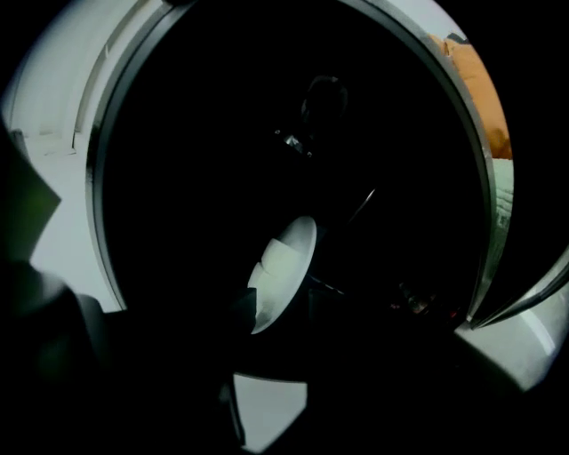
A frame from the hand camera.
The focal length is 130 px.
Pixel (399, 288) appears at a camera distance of 36.0 cm.
